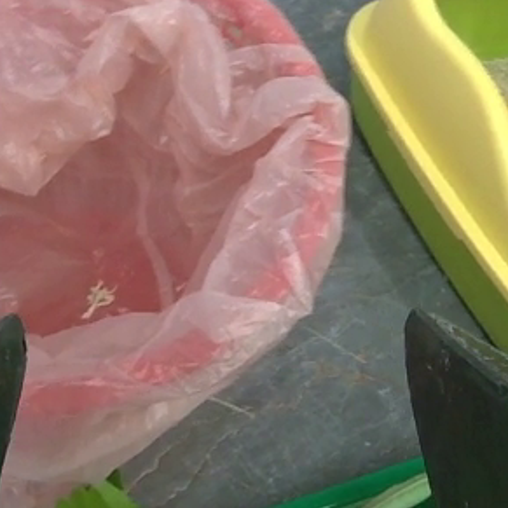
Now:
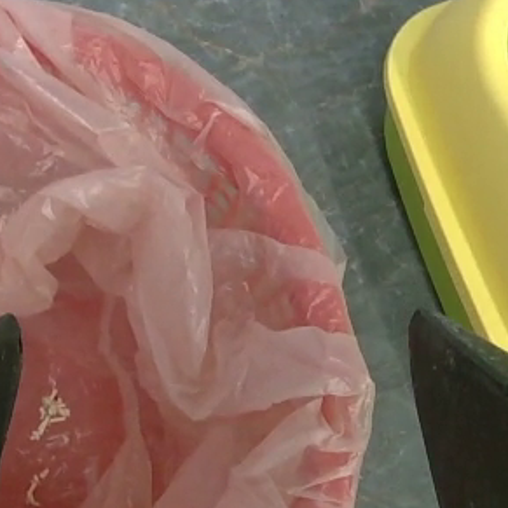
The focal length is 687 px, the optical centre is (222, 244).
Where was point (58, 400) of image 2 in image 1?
[103, 289]
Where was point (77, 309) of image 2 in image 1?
[118, 205]
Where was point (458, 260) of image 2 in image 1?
[419, 162]
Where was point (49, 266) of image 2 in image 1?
[111, 93]
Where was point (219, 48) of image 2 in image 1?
hidden
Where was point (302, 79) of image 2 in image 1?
hidden
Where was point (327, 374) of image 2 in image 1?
[314, 92]
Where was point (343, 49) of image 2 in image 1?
[312, 55]
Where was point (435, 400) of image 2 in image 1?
on the gripper
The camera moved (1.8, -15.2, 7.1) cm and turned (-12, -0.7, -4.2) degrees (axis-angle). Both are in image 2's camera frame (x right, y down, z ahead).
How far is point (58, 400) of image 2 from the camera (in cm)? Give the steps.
In image 1: (103, 289)
Lens distortion: small
Without the rotation = (103, 289) rotated by (12, 0.7, 4.2) degrees = (113, 136)
Disparity in y = 136 - 400 = -264 px
Pixels from centre = 136 - 244 = -108 px
Depth = (focal length * move down - pixels from centre * move ahead) / disparity = (687 * (-15.2) - (-108) * 7.1) / (-264) = (-10442.4 - (-766.8)) / (-264) = -9675.6 / (-264) = 36.6 cm
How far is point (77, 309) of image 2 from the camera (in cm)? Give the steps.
In image 1: (118, 205)
Lens distortion: small
Without the rotation = (118, 205) rotated by (12, 0.7, 4.2) degrees = (132, 49)
Disparity in y = 49 - 309 = -260 px
Pixels from centre = 49 - 244 = -195 px
Depth = (focal length * move down - pixels from centre * move ahead) / disparity = (687 * (-15.2) - (-195) * 7.1) / (-260) = (-10442.4 - (-1384.5)) / (-260) = -9057.9 / (-260) = 34.8 cm
